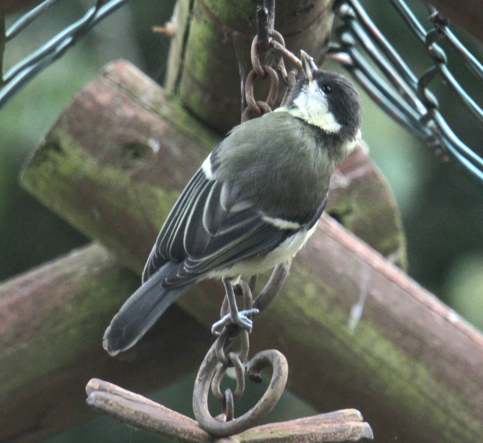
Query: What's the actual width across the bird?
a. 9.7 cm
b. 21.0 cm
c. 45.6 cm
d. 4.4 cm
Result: d
